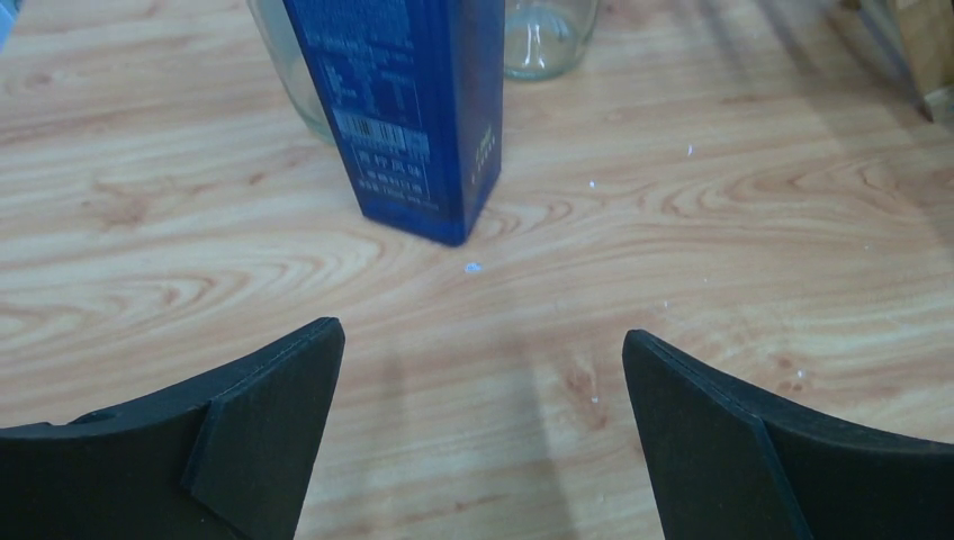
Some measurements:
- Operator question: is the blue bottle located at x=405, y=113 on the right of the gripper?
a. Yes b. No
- b
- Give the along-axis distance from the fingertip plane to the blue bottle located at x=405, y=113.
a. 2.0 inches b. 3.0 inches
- b
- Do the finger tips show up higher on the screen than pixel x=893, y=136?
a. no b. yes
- a
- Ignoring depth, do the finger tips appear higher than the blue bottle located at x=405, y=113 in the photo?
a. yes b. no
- b
